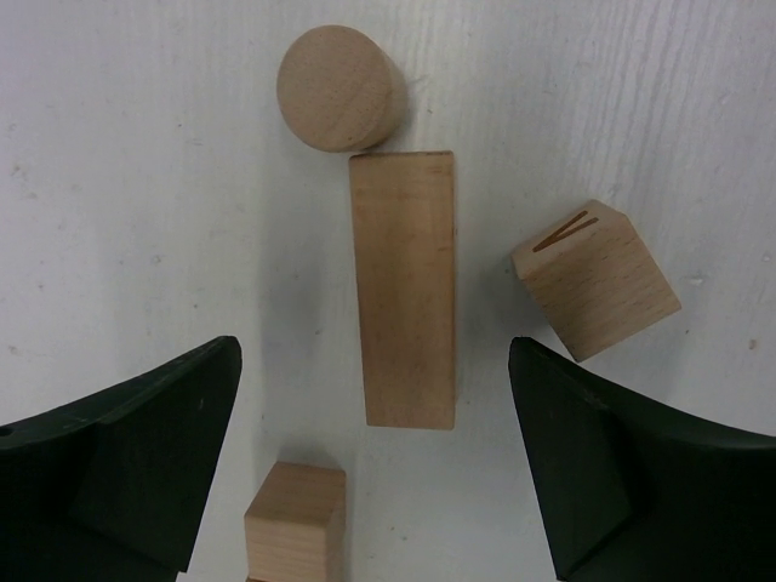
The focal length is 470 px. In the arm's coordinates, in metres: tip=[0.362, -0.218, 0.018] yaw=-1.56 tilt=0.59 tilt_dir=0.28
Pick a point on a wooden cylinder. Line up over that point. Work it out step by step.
Wooden cylinder: at (340, 87)
Going straight down, the gripper lands at: (376, 359)
Error right in the image ≈ -0.006 m
Error up in the image ≈ 0.082 m
Image right, in the arm's axes = (cos(yaw), sin(yaw)) = (cos(-1.56), sin(-1.56)) = (0.011, -1.000)
Image up, in the arm's axes = (-sin(yaw), cos(yaw)) = (1.000, 0.011)
Move = error right × image right + error up × image up = -0.006 × (0.011, -1.000) + 0.082 × (1.000, 0.011) = (0.082, 0.007) m
Target = tip + move = (0.362, -0.218) + (0.082, 0.007) = (0.444, -0.211) m
Distance to move = √(0.082² + 0.007²) = 0.082 m
Already lined up (within 0.02 m)? 0.082 ≥ 0.02, so no
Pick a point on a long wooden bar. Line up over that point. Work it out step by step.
Long wooden bar: at (404, 289)
Going straight down, the gripper lands at: (376, 359)
Error right in the image ≈ 0.009 m
Error up in the image ≈ 0.025 m
Image right, in the arm's axes = (cos(yaw), sin(yaw)) = (cos(-1.56), sin(-1.56)) = (0.011, -1.000)
Image up, in the arm's axes = (-sin(yaw), cos(yaw)) = (1.000, 0.011)
Move = error right × image right + error up × image up = 0.009 × (0.011, -1.000) + 0.025 × (1.000, 0.011) = (0.025, -0.009) m
Target = tip + move = (0.362, -0.218) + (0.025, -0.009) = (0.387, -0.227) m
Distance to move = √(0.025² + (-0.009)²) = 0.027 m
Already lined up (within 0.02 m)? 0.027 ≥ 0.02, so no
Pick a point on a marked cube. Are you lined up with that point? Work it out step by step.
Marked cube: at (594, 278)
Going straight down, the gripper lands at: (376, 359)
Error right in the image ≈ 0.063 m
Error up in the image ≈ 0.034 m
Image right, in the arm's axes = (cos(yaw), sin(yaw)) = (cos(-1.56), sin(-1.56)) = (0.011, -1.000)
Image up, in the arm's axes = (-sin(yaw), cos(yaw)) = (1.000, 0.011)
Move = error right × image right + error up × image up = 0.063 × (0.011, -1.000) + 0.034 × (1.000, 0.011) = (0.035, -0.063) m
Target = tip + move = (0.362, -0.218) + (0.035, -0.063) = (0.397, -0.281) m
Distance to move = √(0.035² + (-0.063)²) = 0.072 m
Lined up (within 0.02 m)? 0.072 ≥ 0.02, so no
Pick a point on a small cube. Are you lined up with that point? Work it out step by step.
Small cube: at (295, 519)
Going straight down, the gripper lands at: (376, 359)
Error right in the image ≈ -0.026 m
Error up in the image ≈ -0.054 m
Image right, in the arm's axes = (cos(yaw), sin(yaw)) = (cos(-1.56), sin(-1.56)) = (0.011, -1.000)
Image up, in the arm's axes = (-sin(yaw), cos(yaw)) = (1.000, 0.011)
Move = error right × image right + error up × image up = -0.026 × (0.011, -1.000) + (-0.054) × (1.000, 0.011) = (-0.054, 0.025) m
Target = tip + move = (0.362, -0.218) + (-0.054, 0.025) = (0.308, -0.193) m
Distance to move = √((-0.054)² + 0.025²) = 0.060 m
Lined up (within 0.02 m)? 0.060 ≥ 0.02, so no
